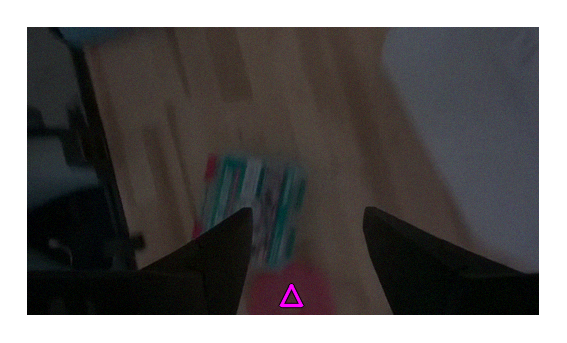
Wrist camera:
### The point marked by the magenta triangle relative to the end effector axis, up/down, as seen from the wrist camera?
Down by 0.248 m.

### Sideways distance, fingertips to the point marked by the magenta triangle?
Left by 0.001 m.

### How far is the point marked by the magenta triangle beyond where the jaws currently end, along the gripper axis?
Roughly 0.199 m.

